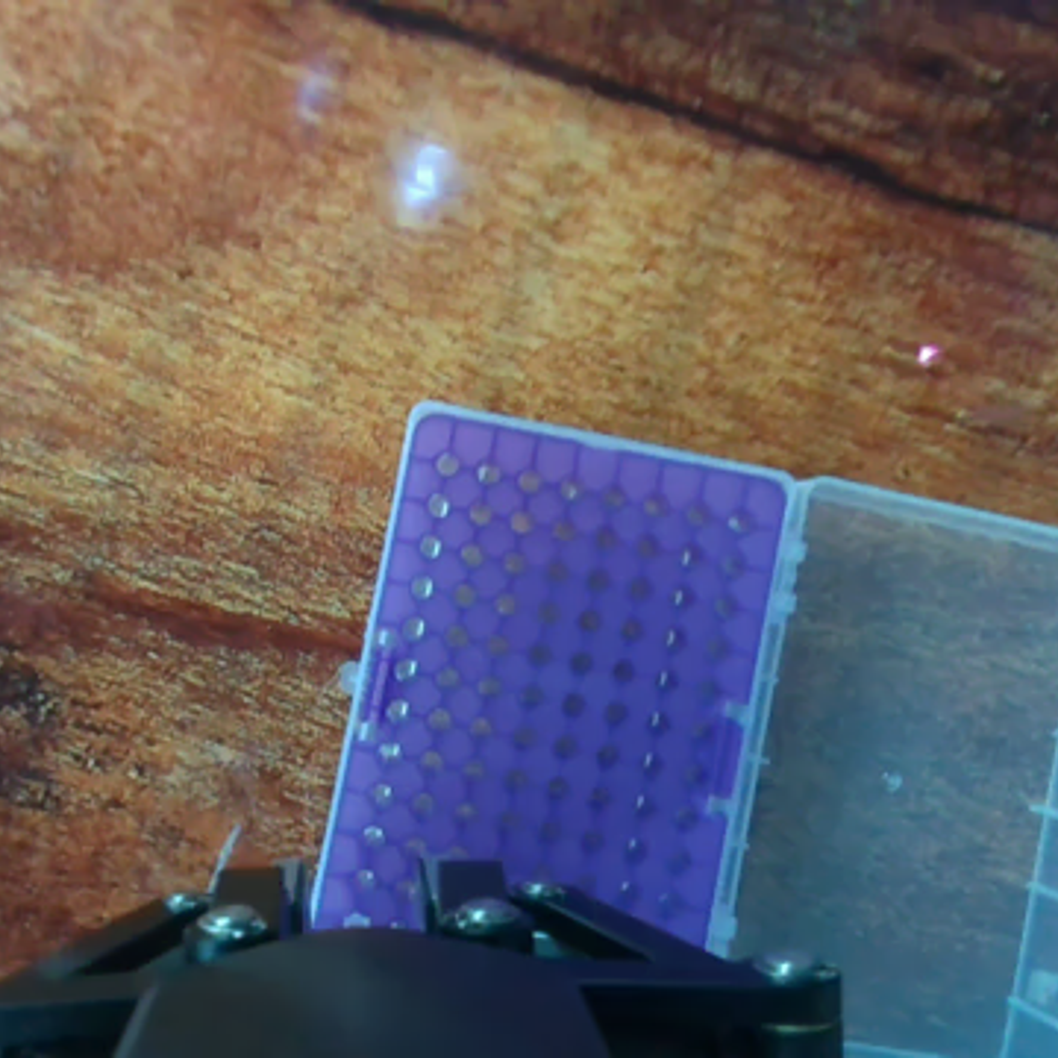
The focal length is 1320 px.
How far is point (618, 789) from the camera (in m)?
0.27
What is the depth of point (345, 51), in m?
0.33
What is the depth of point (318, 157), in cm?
33.2
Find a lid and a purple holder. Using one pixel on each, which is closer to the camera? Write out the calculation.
Lid: at (944, 824), depth ≈ 31.5 cm
Purple holder: at (559, 662), depth ≈ 27.6 cm
Depths: 27.6 < 31.5
Answer: purple holder
